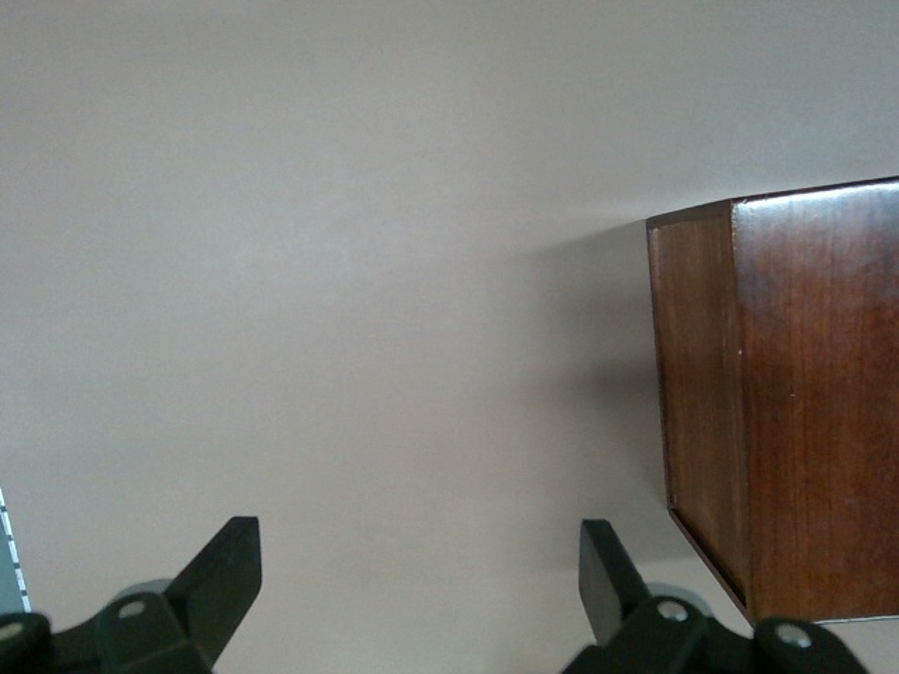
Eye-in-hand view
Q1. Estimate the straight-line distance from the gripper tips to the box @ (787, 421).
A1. Approx. 14.3 in.

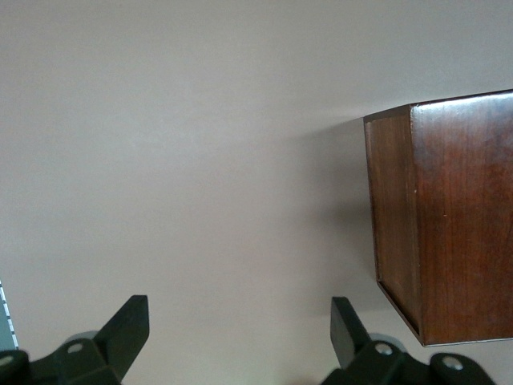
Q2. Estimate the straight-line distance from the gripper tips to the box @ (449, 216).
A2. Approx. 14.4 in.

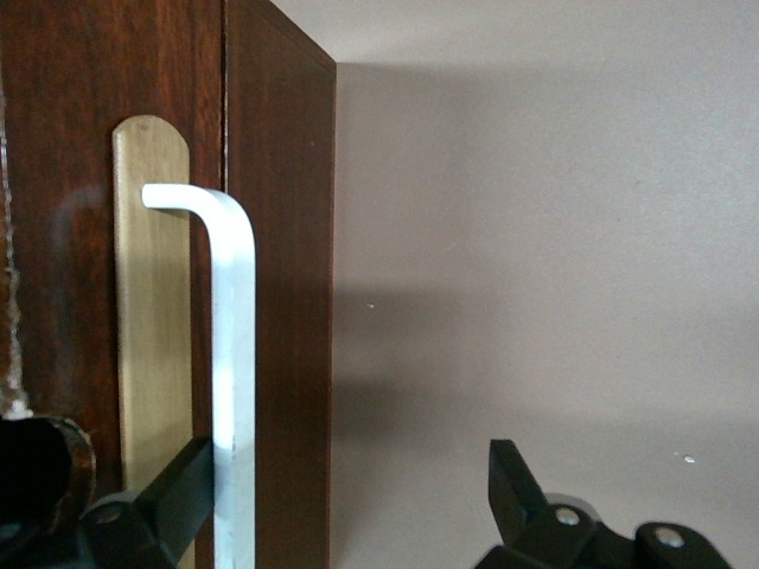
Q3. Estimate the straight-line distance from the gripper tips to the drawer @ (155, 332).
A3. Approx. 3.2 in.

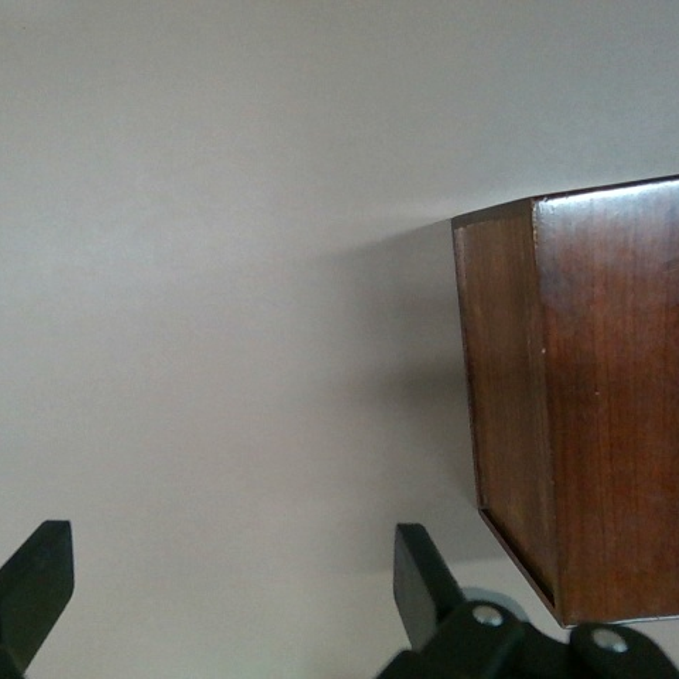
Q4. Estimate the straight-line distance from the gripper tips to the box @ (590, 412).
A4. Approx. 14.0 in.

